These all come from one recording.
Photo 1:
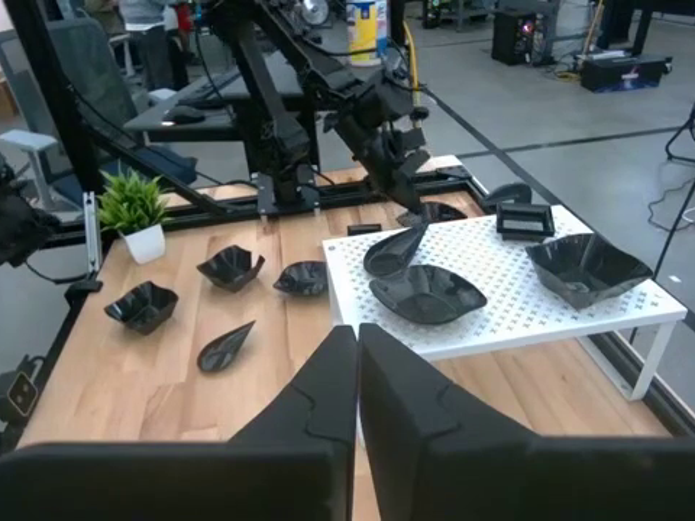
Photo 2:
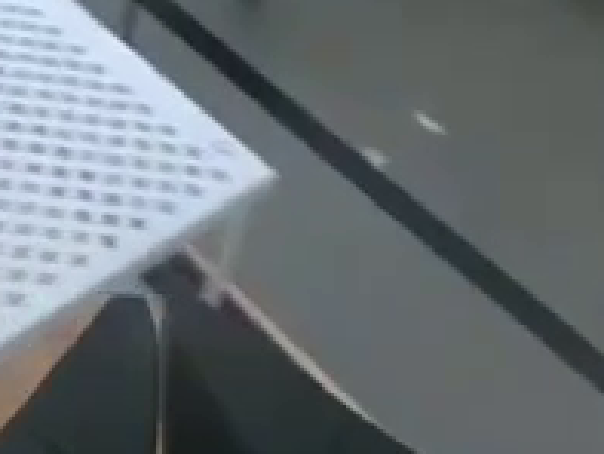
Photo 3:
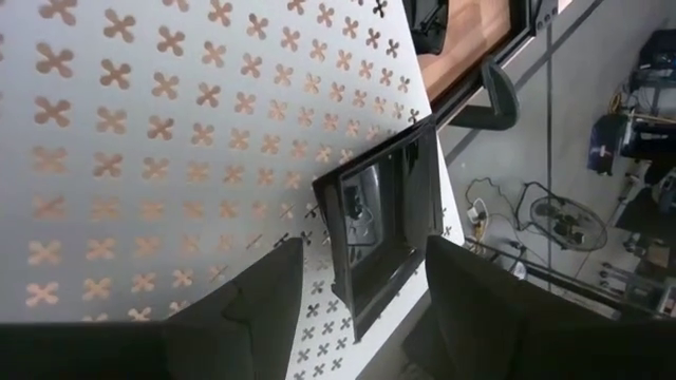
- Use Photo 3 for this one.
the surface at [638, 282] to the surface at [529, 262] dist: 201 cm
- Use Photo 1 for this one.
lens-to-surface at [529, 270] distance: 53 cm
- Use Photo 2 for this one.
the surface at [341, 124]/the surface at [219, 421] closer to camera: the surface at [219, 421]
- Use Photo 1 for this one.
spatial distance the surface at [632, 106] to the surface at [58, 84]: 404 cm
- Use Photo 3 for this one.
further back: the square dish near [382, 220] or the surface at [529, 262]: the surface at [529, 262]
